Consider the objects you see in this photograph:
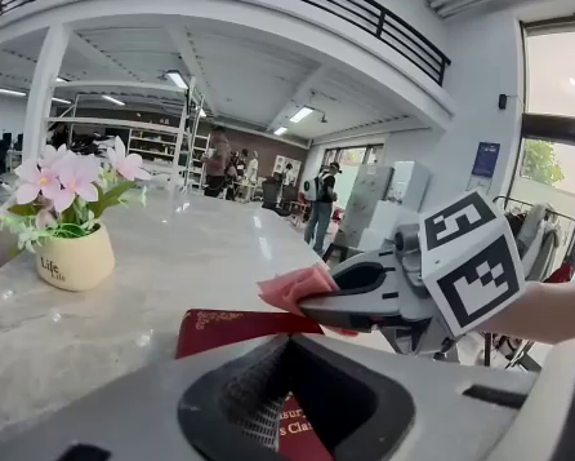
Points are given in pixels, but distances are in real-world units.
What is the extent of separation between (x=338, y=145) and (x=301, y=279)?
5.134 metres

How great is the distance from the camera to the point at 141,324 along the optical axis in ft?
0.624

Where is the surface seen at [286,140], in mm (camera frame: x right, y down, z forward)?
(-13, -2438, 5010)

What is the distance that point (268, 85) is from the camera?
3233 millimetres

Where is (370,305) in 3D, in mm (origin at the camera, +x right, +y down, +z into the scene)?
(69, 62, 149)

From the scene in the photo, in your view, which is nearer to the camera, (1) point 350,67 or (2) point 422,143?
(1) point 350,67

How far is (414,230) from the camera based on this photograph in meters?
0.155

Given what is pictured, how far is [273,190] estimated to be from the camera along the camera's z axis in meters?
3.770

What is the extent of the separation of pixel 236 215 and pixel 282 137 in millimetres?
4879

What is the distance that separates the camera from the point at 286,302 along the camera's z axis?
20.0cm

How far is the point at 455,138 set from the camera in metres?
2.123

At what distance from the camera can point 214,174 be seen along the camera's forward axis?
2789 millimetres

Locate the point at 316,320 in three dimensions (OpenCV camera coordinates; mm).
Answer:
(30, 93, 189)

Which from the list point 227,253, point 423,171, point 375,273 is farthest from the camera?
point 423,171

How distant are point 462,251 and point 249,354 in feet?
0.433

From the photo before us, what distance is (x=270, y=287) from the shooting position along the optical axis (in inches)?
7.95

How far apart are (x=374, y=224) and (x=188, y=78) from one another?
428.7cm

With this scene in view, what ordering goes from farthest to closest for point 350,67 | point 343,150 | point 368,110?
point 343,150, point 368,110, point 350,67

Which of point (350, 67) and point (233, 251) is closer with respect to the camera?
point (233, 251)

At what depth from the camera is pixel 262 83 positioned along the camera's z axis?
3.188 m

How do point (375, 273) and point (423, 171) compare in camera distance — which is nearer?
point (375, 273)

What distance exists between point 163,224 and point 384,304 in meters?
0.563

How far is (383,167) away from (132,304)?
3.434 meters
